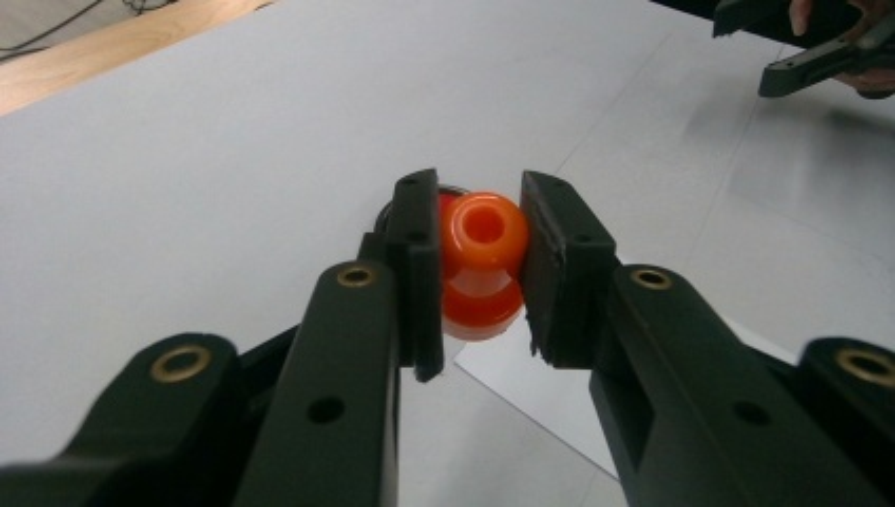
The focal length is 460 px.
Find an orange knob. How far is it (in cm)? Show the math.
Pixel: (482, 220)
Opposite edges: (484, 193), (484, 339)
Apparent size = 339 - 193 = 146 px
Physical size: about 3.5 cm
Distance from the camera = focal length * physical size / apparent size = 460 * 3.5 / 146 = 11.0 cm
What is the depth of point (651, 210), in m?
0.28
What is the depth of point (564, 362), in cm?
9.0
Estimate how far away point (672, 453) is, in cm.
5.7
